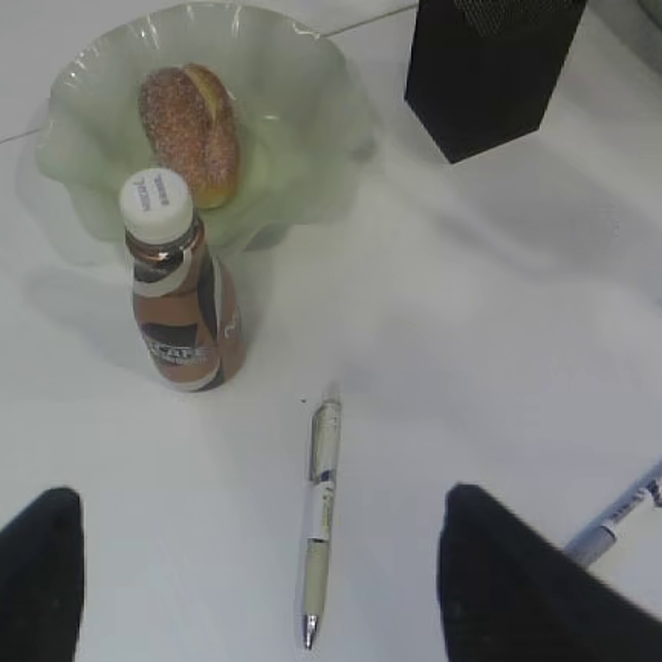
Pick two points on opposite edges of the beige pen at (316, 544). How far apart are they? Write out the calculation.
True size ~ 14.7 cm
Edges: (309, 650), (328, 389)
Size in the image = sqrt((328 - 309)**2 + (650 - 389)**2) = 262 px
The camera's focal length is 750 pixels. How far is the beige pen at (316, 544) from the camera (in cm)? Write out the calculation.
Depth = focal length * true size / size in the image = 750 * 14.7 / 262 = 42.1 cm
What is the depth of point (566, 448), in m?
0.433
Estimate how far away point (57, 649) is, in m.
0.106
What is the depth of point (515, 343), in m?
0.466
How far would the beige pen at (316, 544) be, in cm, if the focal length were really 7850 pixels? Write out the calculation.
Depth = focal length * true size / size in the image = 7850 * 14.7 / 262 = 440.4 cm
